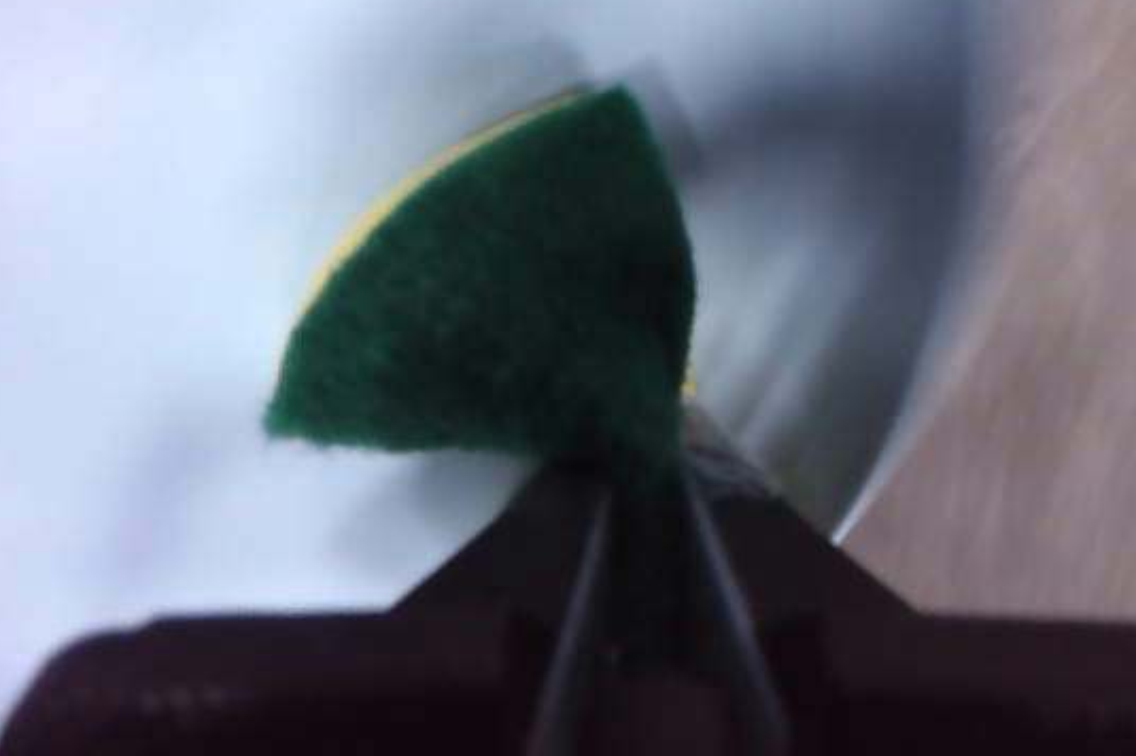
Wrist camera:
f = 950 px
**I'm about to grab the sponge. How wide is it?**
5.4 centimetres

